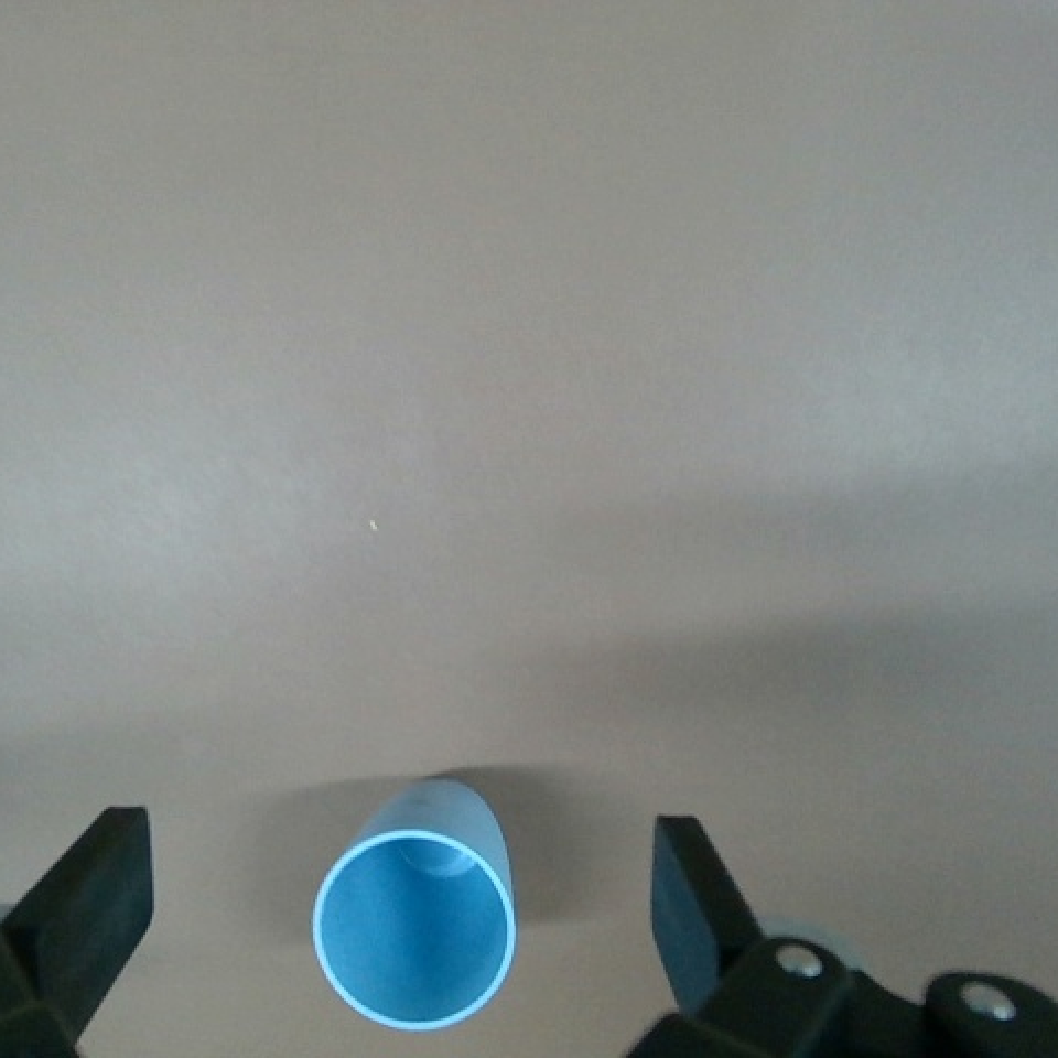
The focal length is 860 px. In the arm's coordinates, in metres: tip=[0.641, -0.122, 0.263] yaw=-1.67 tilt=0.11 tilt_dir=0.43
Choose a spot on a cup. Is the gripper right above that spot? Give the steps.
Cup: at (413, 913)
Spot straight below the gripper: (466, 663)
Gap right in the picture: about -0.026 m
Gap up in the picture: about -0.115 m
Picture right, in the arm's axes = (cos(yaw), sin(yaw)) = (cos(-1.67), sin(-1.67)) = (-0.099, -0.995)
Picture up, in the arm's axes = (-sin(yaw), cos(yaw)) = (0.995, -0.099)
Move = gap right * picture right + gap up * picture up = -0.026 * (-0.099, -0.995) + (-0.115) * (0.995, -0.099) = (-0.112, 0.037) m
New position = tip + move = (0.641, -0.122) + (-0.112, 0.037) = (0.529, -0.085) m
Distance to move = sqrt((-0.112)^2 + 0.037^2) = 0.118 m
Lined up (within 0.02 m)? 0.118 >= 0.02, so no
